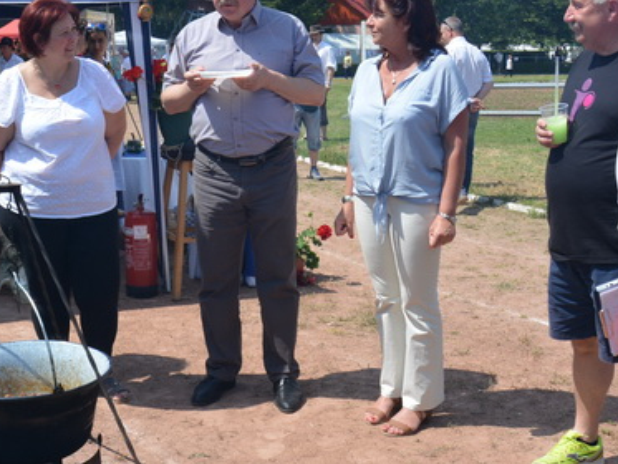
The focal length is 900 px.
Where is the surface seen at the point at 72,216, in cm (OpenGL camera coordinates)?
(-109, 7, -410)

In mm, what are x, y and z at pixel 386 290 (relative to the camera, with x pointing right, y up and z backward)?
(352, -266, -4209)

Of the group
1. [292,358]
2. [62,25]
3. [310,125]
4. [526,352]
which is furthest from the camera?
[310,125]

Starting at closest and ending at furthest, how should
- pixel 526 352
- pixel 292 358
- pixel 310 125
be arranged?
pixel 292 358 < pixel 526 352 < pixel 310 125

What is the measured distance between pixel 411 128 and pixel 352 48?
5552cm

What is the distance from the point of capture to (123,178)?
23.8ft

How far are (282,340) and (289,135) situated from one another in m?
1.04

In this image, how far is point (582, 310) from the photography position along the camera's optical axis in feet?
11.9

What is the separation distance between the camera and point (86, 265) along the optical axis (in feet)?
13.9

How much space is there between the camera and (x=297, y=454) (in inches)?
160

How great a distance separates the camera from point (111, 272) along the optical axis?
4.31 meters

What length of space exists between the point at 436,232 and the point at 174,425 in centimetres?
157

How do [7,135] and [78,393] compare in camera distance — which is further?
[7,135]

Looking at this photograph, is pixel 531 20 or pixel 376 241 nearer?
pixel 376 241

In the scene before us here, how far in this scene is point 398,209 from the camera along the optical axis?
4.03 meters

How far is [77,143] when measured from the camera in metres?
4.04

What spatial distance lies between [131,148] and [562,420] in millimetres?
4195

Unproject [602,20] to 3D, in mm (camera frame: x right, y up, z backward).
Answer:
(1073, 779, -3394)

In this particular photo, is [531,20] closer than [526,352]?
No

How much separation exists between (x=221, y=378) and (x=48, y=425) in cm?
185

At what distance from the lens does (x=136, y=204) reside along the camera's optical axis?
270 inches

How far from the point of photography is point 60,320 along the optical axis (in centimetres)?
441

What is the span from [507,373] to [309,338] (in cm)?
124
